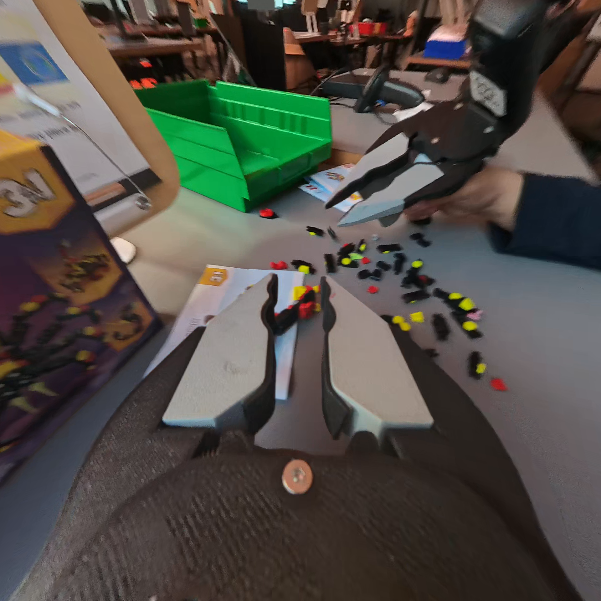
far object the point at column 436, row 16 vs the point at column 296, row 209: The point at column 436, row 16
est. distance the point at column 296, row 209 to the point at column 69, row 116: 23.9 centimetres
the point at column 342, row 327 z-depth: 9.3 centimetres
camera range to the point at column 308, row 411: 17.3 centimetres
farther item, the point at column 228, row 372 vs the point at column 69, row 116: The point at column 69, row 116
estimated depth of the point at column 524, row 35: 15.6 centimetres
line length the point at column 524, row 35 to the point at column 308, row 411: 27.4 centimetres
